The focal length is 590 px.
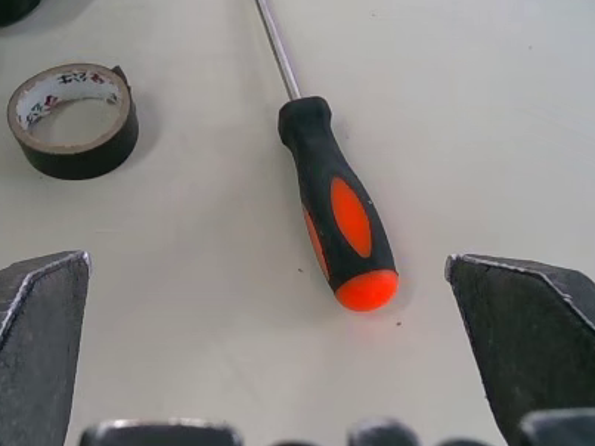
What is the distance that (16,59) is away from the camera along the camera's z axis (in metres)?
0.289

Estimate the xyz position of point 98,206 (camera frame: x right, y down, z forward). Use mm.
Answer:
(-83, -7, 239)

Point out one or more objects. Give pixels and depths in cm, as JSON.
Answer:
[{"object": "screwdriver", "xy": [335, 206], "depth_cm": 21.8}]

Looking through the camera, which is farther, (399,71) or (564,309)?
(399,71)

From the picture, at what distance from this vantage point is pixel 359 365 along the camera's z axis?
8.15 inches

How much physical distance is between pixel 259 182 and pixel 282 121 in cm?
2.7

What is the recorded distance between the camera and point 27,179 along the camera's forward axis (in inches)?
9.72

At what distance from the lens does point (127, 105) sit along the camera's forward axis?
246 mm

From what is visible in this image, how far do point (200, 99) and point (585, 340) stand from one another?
0.230 metres

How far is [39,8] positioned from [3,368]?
301mm

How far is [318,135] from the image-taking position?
0.241 m

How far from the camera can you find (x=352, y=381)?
204 mm

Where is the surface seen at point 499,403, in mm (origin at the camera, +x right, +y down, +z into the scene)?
(30, 27, 90)

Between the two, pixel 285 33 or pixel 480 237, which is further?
pixel 285 33

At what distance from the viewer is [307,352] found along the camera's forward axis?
0.208 meters

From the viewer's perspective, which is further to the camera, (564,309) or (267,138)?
(267,138)

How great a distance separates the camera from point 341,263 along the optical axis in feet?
0.681

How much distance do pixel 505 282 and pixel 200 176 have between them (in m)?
0.178
